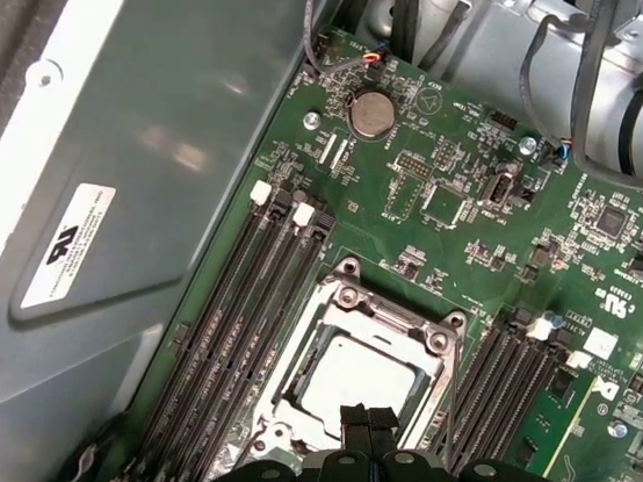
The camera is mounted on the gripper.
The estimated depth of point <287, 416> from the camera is 20.9 centimetres.
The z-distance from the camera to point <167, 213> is 15.5 centimetres.
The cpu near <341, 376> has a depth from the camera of 20.6 centimetres.
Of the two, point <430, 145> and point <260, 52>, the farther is point <430, 145>.
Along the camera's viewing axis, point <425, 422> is 21.2 centimetres out.
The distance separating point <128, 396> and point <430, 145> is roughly 18.4 centimetres.
